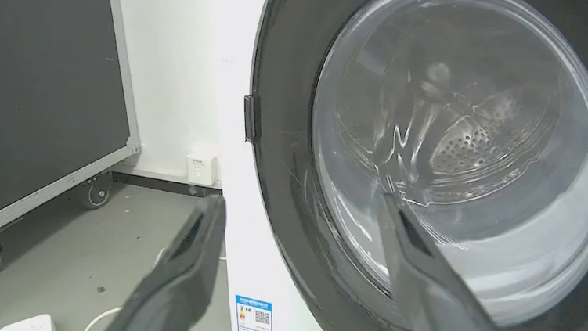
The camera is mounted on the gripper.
Point column 31, row 181 and point column 113, row 138 differ in depth, and the closer of them is point column 31, row 181.
The depth of point column 177, row 167 is 1.33 metres.
Checking point column 575, row 81 against point column 68, row 228, the farther from the camera turns out to be point column 68, row 228.
Relative to the camera, point column 400, row 138 sits at a depth of 0.51 metres.
The distance from the camera to point column 82, row 187 is 1.23 metres.
Going straight from point column 113, row 138 to point column 82, row 187 covers 0.19 metres.
